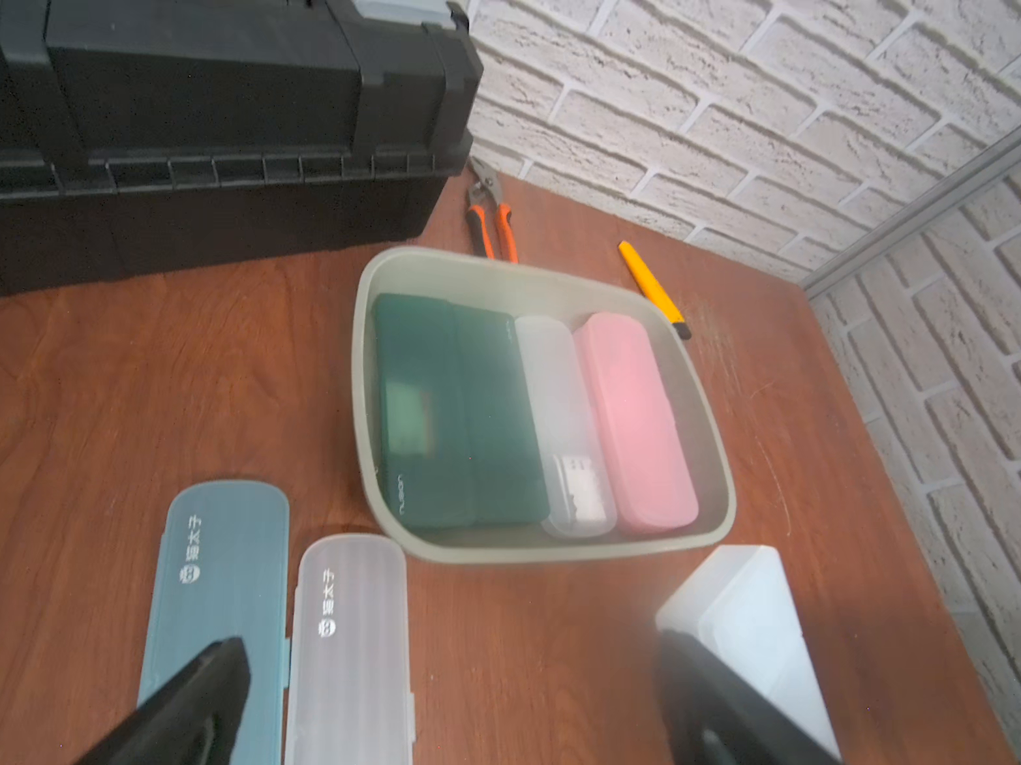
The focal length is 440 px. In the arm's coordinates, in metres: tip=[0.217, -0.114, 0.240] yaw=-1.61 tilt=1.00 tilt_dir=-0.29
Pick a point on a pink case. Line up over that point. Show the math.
Pink case: at (657, 503)
Where the gripper would land: (330, 651)
Gap right in the picture ~ 0.268 m
Gap up in the picture ~ 0.107 m
Picture right, in the arm's axes = (cos(yaw), sin(yaw)) = (cos(-1.61), sin(-1.61)) = (-0.039, -0.999)
Picture up, in the arm's axes = (-sin(yaw), cos(yaw)) = (0.999, -0.039)
Move = gap right * picture right + gap up * picture up = 0.268 * (-0.039, -0.999) + 0.107 * (0.999, -0.039) = (0.096, -0.272) m
New position = tip + move = (0.217, -0.114) + (0.096, -0.272) = (0.313, -0.386) m
Distance to move = sqrt(0.096**2 + (-0.272)**2) = 0.288 m
Already lined up (within 0.02 m)? 0.288 >= 0.02, so no
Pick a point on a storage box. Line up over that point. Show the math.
Storage box: at (470, 281)
Where the gripper would land: (330, 651)
Gap right in the picture ~ 0.093 m
Gap up in the picture ~ 0.295 m
Picture right, in the arm's axes = (cos(yaw), sin(yaw)) = (cos(-1.61), sin(-1.61)) = (-0.039, -0.999)
Picture up, in the arm's axes = (-sin(yaw), cos(yaw)) = (0.999, -0.039)
Move = gap right * picture right + gap up * picture up = 0.093 * (-0.039, -0.999) + 0.295 * (0.999, -0.039) = (0.291, -0.104) m
New position = tip + move = (0.217, -0.114) + (0.291, -0.104) = (0.508, -0.218) m
Distance to move = sqrt(0.291**2 + (-0.104)**2) = 0.309 m
Already lined up (within 0.02 m)? 0.309 >= 0.02, so no
